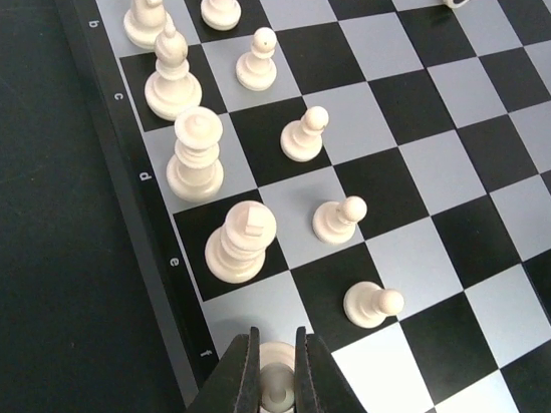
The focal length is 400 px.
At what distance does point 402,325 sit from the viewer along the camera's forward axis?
14.1cm

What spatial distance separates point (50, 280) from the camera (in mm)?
132

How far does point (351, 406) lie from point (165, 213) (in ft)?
0.307

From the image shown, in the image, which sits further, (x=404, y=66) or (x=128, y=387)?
(x=404, y=66)

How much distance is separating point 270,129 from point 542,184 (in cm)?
12.6

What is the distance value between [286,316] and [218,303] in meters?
0.023

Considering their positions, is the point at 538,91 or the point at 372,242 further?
the point at 538,91

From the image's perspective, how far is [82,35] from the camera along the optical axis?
146 mm

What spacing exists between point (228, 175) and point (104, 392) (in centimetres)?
8.3

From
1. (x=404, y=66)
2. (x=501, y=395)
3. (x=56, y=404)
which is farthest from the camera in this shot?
(x=404, y=66)

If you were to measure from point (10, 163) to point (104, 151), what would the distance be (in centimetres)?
3.6

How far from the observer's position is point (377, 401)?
130 millimetres

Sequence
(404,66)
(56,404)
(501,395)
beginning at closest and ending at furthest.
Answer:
1. (56,404)
2. (501,395)
3. (404,66)

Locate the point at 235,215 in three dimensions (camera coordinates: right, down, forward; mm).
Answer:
(-10, 2, 97)

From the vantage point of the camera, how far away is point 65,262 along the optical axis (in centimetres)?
13.5

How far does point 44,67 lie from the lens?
0.506 ft

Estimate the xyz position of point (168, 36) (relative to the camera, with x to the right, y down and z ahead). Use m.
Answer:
(-0.031, -0.049, 0.115)

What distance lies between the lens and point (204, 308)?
12.6 cm

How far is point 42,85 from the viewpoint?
0.152 metres

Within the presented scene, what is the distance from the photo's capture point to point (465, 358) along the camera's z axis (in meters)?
0.142

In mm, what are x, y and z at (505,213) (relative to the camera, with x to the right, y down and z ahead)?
(98, 3, 166)
